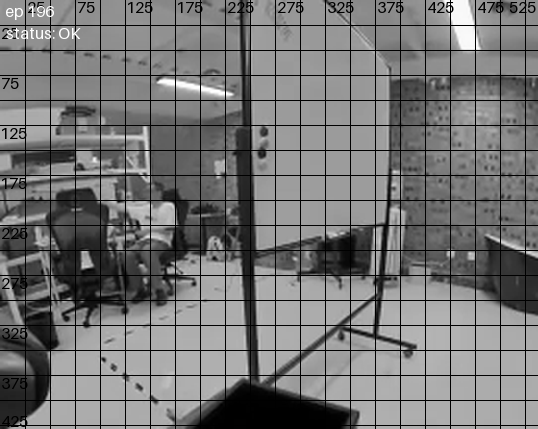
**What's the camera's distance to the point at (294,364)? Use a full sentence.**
The range from the camera to the point at (294,364) is 3.3 feet.

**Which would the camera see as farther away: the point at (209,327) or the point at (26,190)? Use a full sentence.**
Out of the point at (209,327) and the point at (26,190), the one further from the camera is the point at (26,190).

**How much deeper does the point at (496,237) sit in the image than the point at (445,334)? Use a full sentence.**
Behind the point at (445,334), at a greater camera distance, sits the point at (496,237), by 3.4 feet.

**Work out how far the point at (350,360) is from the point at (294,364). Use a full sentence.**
The Euclidean distance from the point at (350,360) to the point at (294,364) measures 2.8 feet.

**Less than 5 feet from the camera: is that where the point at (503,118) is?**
No.

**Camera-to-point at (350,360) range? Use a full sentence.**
The point at (350,360) has a depth from the camera of 5.4 feet.

